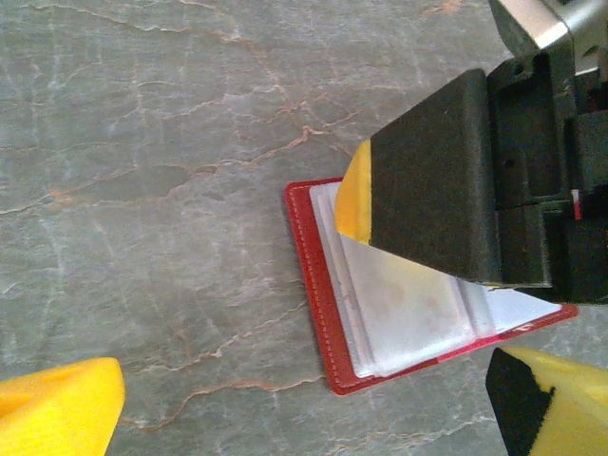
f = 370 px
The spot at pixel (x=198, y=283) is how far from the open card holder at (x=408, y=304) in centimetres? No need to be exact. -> 10 centimetres
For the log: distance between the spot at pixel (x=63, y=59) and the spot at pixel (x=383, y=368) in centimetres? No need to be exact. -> 21 centimetres
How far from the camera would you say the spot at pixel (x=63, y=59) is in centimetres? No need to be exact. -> 18 centimetres
